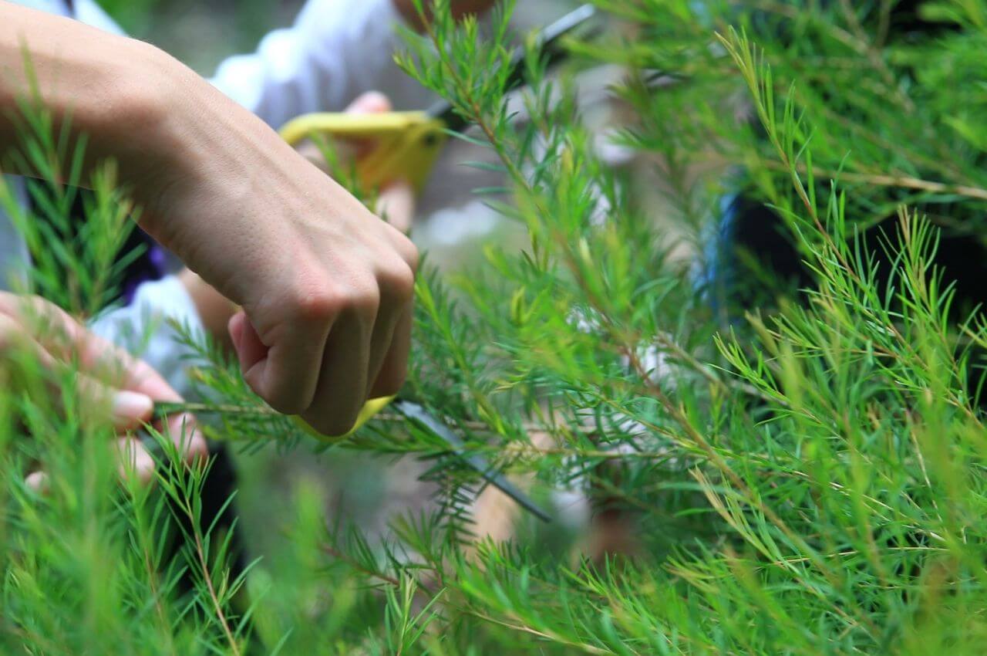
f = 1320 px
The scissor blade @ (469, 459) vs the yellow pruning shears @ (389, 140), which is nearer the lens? the scissor blade
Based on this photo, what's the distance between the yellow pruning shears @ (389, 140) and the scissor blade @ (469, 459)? 11.4 inches
